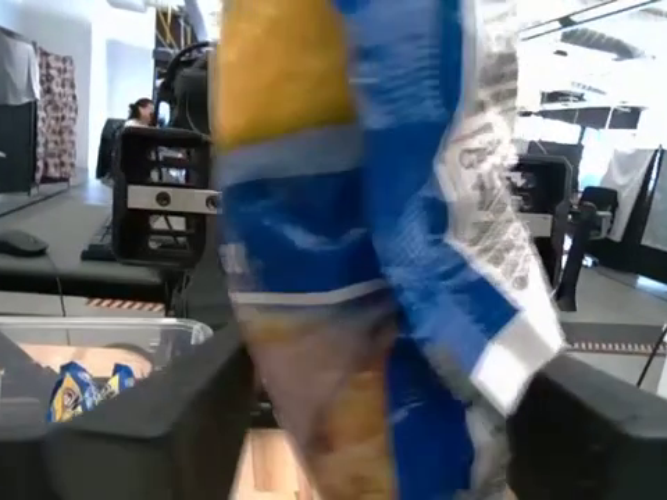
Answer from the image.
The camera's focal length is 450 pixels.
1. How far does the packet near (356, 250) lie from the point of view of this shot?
69mm or so.
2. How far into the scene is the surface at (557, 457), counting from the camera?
72mm.
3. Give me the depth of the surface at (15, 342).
463mm.
